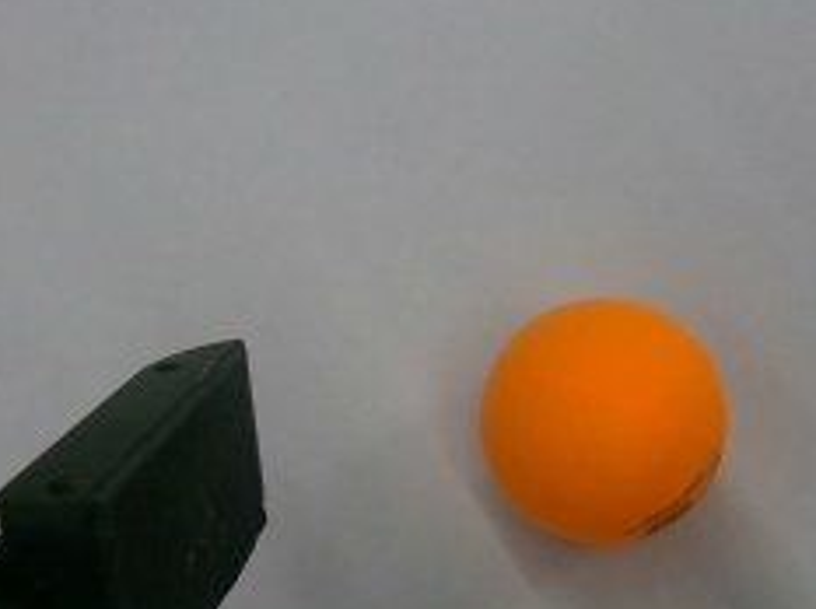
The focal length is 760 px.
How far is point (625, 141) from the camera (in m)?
0.16
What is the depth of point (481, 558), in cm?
14.4
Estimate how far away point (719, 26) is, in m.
0.17
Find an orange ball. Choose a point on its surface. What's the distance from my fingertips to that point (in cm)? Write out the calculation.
Where the fingertips would meet: pixel (556, 442), depth ≈ 11.2 cm
Orange ball: pixel (604, 400), depth ≈ 11.4 cm
Forward = object depth - fingertip depth = 11.4 - 11.2 = 0.2 cm
Right of the fingertips ≈ 0.7 cm
Down from the fingertips ≈ -0.6 cm
Distance = √(forward² + right² + down²) = √(0.2² + 0.7² + (-0.6)²) = 0.9 cm
